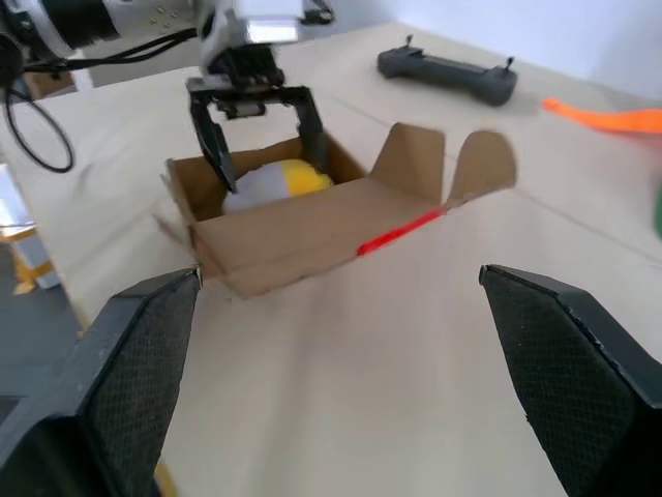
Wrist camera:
**Which is closer to where the photo was taken from, the surface at (292, 400) or the surface at (134, 483)?**
the surface at (134, 483)

**Give an estimate of the distance between the surface at (134, 483) and the surface at (505, 272). (in inches)**
3.3 inches

**Under 20 inches from the camera, the surface at (360, 177)? Answer yes or no.**
yes

**For this photo, is the surface at (505, 272) or the surface at (61, 23) closer to the camera?**
the surface at (505, 272)

**What distance separates the surface at (147, 427) from the camera? (in inches)**
2.7 inches

